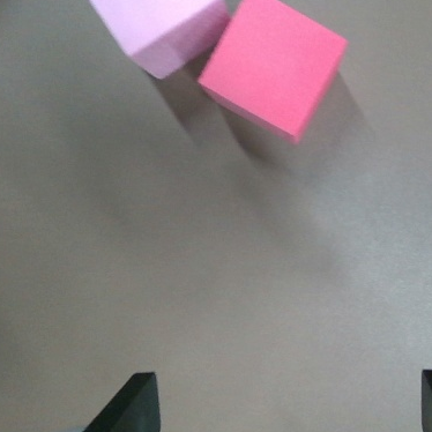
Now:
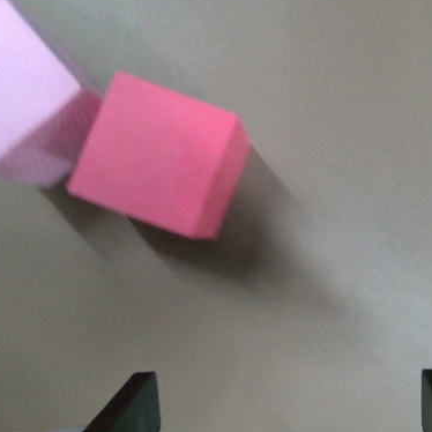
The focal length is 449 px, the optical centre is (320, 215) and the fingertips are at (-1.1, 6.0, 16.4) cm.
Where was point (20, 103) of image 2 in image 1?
[168, 1]
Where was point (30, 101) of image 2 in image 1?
[177, 1]
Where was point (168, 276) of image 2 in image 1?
[251, 172]
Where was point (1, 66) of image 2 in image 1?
out of view
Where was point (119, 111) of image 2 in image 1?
[249, 21]
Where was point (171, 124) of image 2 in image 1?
[291, 39]
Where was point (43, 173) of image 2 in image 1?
[166, 66]
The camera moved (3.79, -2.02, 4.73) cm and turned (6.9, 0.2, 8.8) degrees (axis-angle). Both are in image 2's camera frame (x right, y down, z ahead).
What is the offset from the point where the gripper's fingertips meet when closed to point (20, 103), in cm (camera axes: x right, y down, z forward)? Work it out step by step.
Match in image 1: (168, 1)
Lens distortion: small
With the camera's turn undone = (168, 1) rotated by (-6.9, -0.2, -8.8) degrees = (147, 88)
Shift in x = 147 - 20 = 127 px
Pixels from centre = 147 - 320 = -173 px
Depth = (focal length × move right - pixels from centre × move ahead) / shift = (449 × 3.79 - (-173) × 4.73) / 127 = (1701.71 - (-818.29)) / 127 = 2520 / 127 = 19.8 cm
Right of the camera ≈ -13.4 cm
Down from the camera ≈ -5.0 cm
Offset = (right, down, depth) - fingertips = (-13.4, -5.0, 19.8) - (-1.1, 6.0, 16.4) = (-12.3, -11.0, 3.4) cm
Between the fingers? no
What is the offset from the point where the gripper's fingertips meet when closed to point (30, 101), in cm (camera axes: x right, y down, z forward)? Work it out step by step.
Match in image 1: (177, 1)
Lens distortion: small
With the camera's turn undone = (177, 1) rotated by (-6.9, -0.2, -8.8) degrees = (156, 87)
Shift in x = 156 - 30 = 126 px
Pixels from centre = 156 - 320 = -164 px
Depth = (focal length × move right - pixels from centre × move ahead) / shift = (449 × 3.79 - (-164) × 4.73) / 126 = (1701.71 - (-775.72)) / 126 = 2477.43 / 126 = 19.7 cm
Right of the camera ≈ -12.9 cm
Down from the camera ≈ -5.1 cm
Offset = (right, down, depth) - fingertips = (-12.9, -5.1, 19.7) - (-1.1, 6.0, 16.4) = (-11.8, -11.1, 3.3) cm
Between the fingers? no
